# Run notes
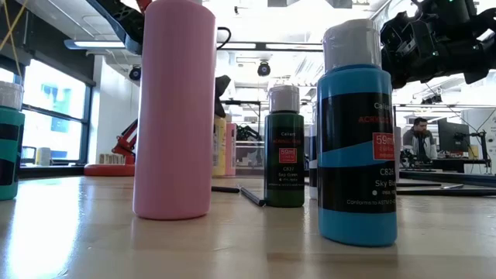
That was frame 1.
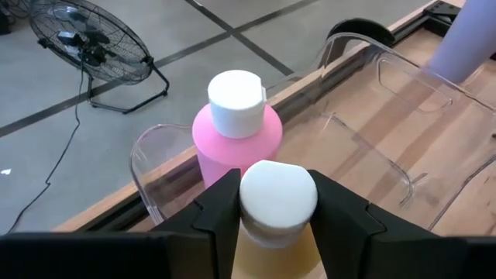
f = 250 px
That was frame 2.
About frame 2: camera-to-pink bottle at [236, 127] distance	11.7 cm
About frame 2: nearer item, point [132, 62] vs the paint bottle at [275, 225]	the paint bottle at [275, 225]
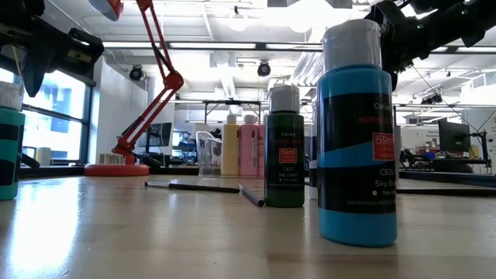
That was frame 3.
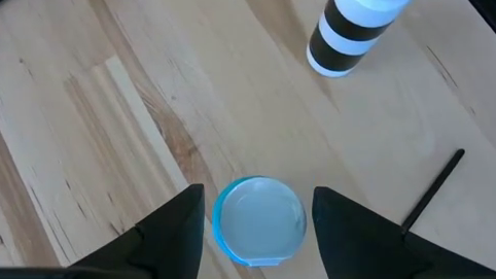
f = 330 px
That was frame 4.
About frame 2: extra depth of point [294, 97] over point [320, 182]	24.3 cm
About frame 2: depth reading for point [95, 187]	113.3 cm
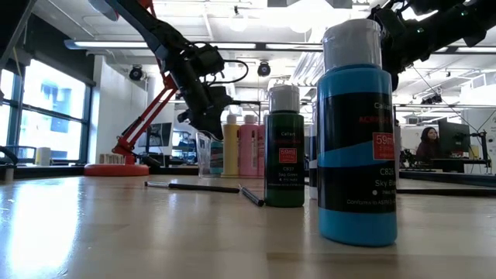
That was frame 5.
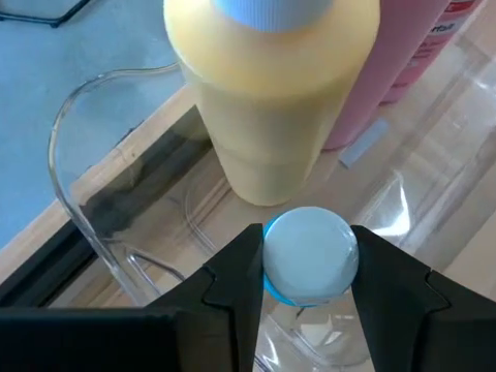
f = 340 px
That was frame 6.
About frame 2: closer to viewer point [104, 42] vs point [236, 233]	point [236, 233]
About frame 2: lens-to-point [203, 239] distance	5.2 cm
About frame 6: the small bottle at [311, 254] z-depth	9.0 cm
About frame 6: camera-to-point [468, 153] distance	20.2 cm
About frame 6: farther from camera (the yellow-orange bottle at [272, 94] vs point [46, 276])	point [46, 276]
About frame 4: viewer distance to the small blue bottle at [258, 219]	10.3 cm
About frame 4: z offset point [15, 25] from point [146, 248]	15.6 cm
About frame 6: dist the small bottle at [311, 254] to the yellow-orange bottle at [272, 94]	4.5 cm
